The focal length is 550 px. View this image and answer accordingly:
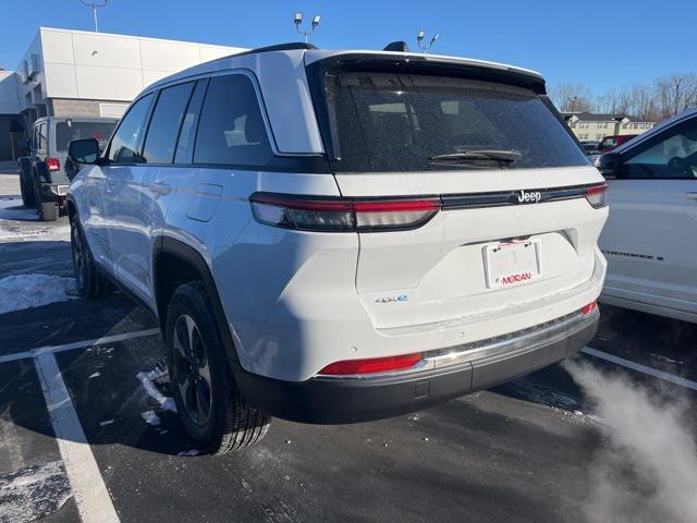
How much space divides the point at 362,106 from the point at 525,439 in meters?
2.03

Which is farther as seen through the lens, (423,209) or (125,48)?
(125,48)

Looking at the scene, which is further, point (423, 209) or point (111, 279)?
point (111, 279)

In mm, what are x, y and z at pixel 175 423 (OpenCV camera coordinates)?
(-999, 936, 3176)

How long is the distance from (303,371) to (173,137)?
5.92 feet

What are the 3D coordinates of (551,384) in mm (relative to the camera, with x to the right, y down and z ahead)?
(1371, 827, 3703)

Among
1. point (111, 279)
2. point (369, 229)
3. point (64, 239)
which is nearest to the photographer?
point (369, 229)

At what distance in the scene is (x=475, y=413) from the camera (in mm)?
3299

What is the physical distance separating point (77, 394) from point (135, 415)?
55 centimetres

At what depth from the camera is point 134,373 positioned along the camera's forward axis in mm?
3836

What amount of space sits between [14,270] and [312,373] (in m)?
6.27

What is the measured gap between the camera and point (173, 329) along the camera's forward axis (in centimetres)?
296

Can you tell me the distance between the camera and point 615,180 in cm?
436

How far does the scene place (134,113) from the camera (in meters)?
4.11

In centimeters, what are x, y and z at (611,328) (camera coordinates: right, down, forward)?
(228, 58, 476)

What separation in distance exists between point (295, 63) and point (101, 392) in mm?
2513

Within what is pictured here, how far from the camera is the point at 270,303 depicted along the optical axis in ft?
6.76

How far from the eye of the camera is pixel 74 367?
3957mm

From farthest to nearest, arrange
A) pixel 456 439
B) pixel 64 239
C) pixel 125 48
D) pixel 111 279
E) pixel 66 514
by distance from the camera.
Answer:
pixel 125 48 → pixel 64 239 → pixel 111 279 → pixel 456 439 → pixel 66 514

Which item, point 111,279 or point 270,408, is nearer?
point 270,408

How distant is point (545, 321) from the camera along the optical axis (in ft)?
8.52

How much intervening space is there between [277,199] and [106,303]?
414 centimetres

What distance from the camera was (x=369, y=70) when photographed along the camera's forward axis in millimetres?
2279
